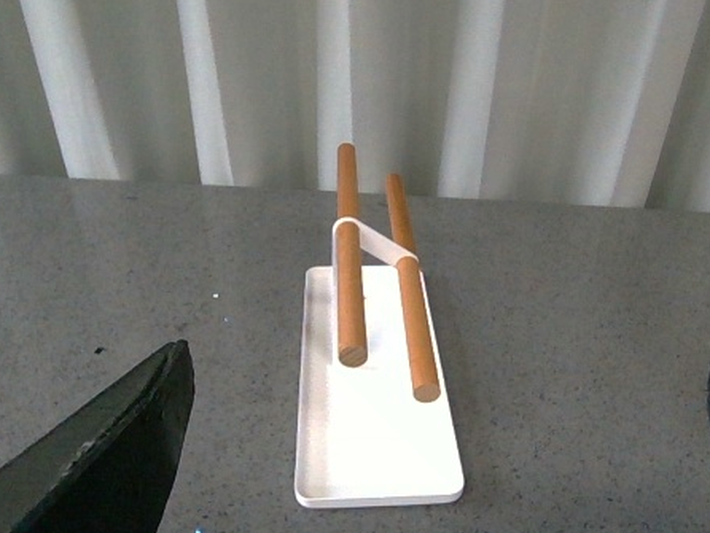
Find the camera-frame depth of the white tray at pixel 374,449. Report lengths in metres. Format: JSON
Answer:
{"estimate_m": 0.42}
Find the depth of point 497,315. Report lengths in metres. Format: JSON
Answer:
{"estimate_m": 0.55}
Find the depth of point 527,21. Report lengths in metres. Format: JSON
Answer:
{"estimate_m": 0.61}
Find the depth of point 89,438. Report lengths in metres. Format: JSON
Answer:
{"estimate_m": 0.08}
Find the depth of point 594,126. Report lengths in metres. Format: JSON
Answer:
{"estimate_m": 0.69}
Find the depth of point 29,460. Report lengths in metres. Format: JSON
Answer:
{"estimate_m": 0.07}
